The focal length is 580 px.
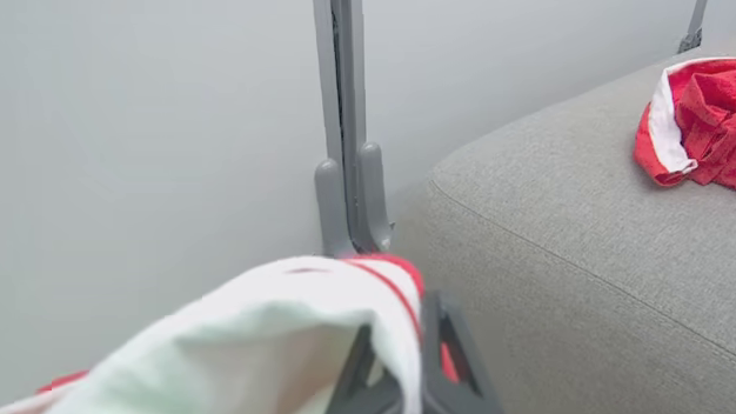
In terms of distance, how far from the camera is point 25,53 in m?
0.546

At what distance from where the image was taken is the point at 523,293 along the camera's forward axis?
467 mm

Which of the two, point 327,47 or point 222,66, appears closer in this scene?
point 222,66

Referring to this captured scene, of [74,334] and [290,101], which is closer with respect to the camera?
[74,334]

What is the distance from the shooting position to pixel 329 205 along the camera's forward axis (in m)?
0.856

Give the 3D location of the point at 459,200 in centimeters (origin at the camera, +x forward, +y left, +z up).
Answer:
(54.3, -8.7, 0.6)

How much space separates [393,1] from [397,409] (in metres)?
0.780

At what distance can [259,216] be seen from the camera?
0.783 meters

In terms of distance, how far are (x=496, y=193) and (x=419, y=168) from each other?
1.448 ft

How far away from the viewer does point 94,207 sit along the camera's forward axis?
635 millimetres

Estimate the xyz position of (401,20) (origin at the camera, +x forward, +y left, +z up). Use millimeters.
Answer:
(815, -48, 254)

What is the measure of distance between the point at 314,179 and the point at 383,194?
136 mm

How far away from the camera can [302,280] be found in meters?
0.085

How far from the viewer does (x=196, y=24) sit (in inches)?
25.10

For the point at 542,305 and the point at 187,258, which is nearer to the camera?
the point at 542,305

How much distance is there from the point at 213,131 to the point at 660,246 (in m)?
0.497

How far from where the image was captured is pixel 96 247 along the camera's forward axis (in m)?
0.652
